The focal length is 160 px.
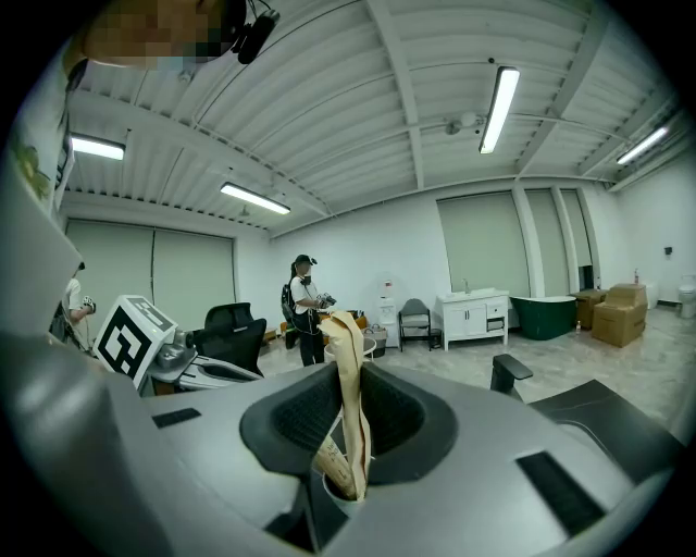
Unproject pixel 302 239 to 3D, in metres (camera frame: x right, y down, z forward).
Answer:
(-1.197, -1.035, 4.016)

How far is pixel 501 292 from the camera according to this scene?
2064 millimetres

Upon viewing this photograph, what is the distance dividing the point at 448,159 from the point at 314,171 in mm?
2264

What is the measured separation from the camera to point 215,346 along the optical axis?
0.808 meters

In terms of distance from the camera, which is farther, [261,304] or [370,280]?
[261,304]

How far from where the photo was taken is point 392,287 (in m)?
2.954

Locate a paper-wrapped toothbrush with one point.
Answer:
(345, 349)

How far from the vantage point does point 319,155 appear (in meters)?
2.001

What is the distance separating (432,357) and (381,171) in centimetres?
317.5

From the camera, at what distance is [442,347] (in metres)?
2.520

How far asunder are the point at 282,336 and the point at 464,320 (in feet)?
12.567

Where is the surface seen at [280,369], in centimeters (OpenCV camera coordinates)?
(-114.9, 145.5, 239.2)

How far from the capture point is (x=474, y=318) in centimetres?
216.7

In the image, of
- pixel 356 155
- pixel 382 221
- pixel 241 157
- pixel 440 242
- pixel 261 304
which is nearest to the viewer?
pixel 241 157

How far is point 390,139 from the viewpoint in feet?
5.971

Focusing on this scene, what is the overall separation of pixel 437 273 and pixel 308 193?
290.2 centimetres

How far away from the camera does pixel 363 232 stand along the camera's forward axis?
11.192 feet

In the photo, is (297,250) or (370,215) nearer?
(370,215)
